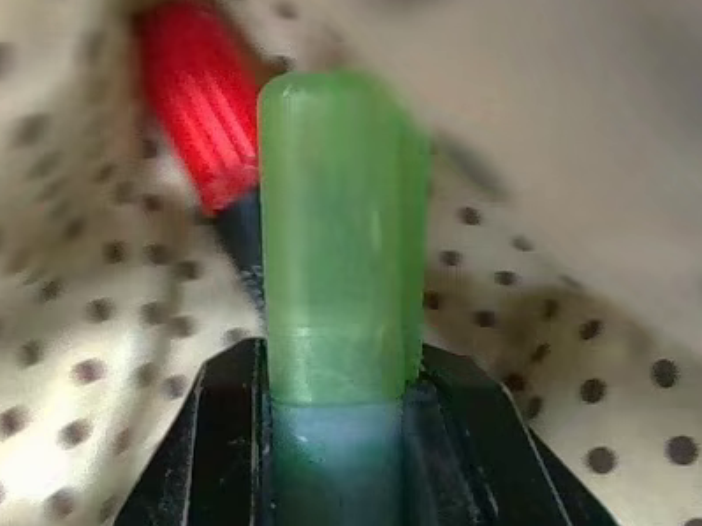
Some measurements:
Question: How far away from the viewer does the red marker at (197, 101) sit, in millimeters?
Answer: 118 mm

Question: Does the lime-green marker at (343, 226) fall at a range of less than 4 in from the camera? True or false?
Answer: true

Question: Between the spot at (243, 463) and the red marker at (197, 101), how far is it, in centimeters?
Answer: 7.1 cm

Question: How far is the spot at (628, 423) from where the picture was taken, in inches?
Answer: 4.6 in

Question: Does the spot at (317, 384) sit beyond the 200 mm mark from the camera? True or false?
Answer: false

